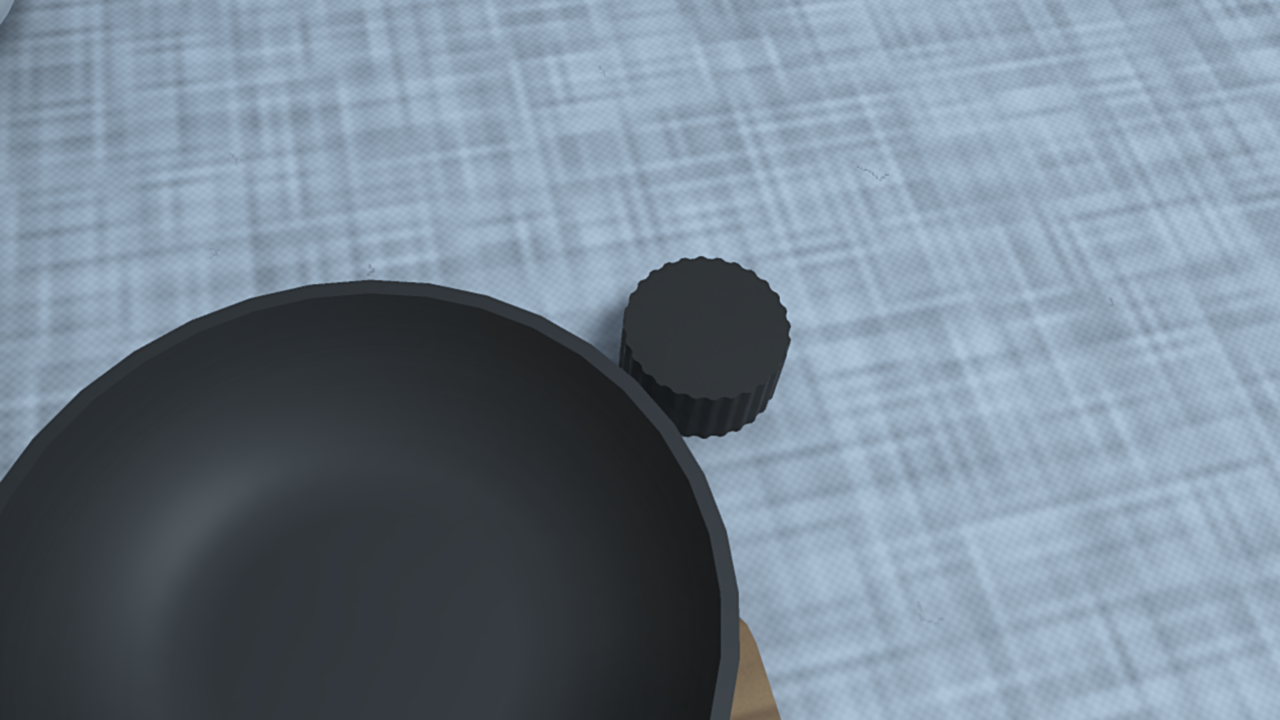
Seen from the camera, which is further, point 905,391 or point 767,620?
point 905,391

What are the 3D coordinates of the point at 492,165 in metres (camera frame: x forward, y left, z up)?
(0.274, 0.033, 0.044)

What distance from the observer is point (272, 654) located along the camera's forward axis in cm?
20.8

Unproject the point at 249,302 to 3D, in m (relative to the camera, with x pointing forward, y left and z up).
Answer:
(0.217, 0.070, 0.010)

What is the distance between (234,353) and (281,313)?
0.01 meters

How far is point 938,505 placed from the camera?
0.783ft

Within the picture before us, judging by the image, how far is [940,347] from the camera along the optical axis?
25.7 cm

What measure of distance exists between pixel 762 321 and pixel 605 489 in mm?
48

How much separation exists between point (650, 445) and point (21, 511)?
0.342ft

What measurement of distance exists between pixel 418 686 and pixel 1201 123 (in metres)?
0.23

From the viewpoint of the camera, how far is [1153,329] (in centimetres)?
26.4

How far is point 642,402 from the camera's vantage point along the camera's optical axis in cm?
21.3

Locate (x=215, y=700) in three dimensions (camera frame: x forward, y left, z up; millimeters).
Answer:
(203, 71, -57)

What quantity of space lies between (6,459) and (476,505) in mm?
91

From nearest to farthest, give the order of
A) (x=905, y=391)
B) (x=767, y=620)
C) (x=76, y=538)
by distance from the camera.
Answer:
1. (x=76, y=538)
2. (x=767, y=620)
3. (x=905, y=391)

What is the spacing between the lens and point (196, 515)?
0.22m

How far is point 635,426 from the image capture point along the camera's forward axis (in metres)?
0.21

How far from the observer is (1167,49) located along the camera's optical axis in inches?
12.11

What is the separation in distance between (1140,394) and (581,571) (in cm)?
12.6

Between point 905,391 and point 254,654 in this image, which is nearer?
point 254,654

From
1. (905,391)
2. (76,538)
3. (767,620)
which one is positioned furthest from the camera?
(905,391)

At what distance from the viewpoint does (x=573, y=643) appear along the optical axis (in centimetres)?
21.2
